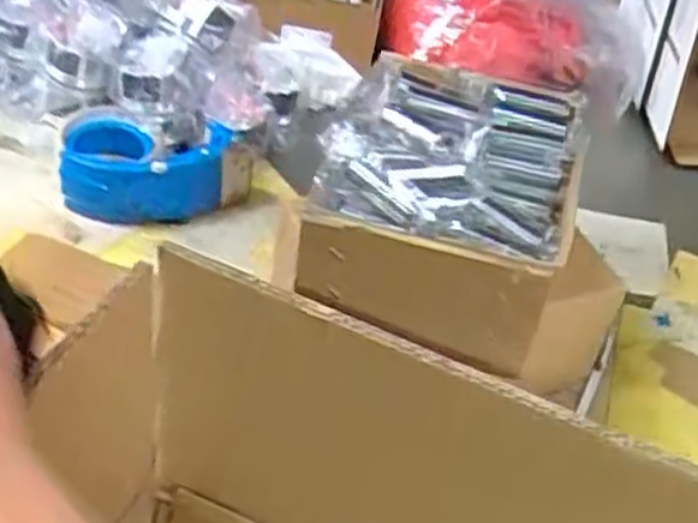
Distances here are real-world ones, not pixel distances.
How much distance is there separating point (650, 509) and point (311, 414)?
0.529ft

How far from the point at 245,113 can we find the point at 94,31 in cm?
14.7

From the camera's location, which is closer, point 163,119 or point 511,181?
point 511,181

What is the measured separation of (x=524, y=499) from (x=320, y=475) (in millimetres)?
109

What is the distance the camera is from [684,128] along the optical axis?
0.908 meters

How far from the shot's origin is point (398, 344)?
40.5cm

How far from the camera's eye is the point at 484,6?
1008 millimetres

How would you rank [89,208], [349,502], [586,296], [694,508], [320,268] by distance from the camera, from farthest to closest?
[89,208] → [586,296] → [320,268] → [349,502] → [694,508]

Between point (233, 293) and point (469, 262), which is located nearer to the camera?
point (233, 293)

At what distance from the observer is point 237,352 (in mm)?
457

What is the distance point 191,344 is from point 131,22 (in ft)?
1.589

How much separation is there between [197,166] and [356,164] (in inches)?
9.98

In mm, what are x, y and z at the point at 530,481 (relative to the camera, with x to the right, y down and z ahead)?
(82, 100, 427)

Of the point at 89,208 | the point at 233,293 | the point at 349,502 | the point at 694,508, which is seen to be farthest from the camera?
the point at 89,208

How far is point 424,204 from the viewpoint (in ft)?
1.750

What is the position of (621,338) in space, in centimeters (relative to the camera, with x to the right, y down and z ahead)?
(21.4, 6.1, 74.2)

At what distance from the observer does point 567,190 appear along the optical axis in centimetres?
57.8

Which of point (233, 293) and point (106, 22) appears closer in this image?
point (233, 293)

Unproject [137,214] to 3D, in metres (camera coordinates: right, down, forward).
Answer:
(-0.172, -0.039, 0.760)

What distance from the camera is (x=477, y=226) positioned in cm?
54.1

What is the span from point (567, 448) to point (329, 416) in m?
0.117

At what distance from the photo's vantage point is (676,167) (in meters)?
0.902

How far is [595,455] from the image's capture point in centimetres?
39.4
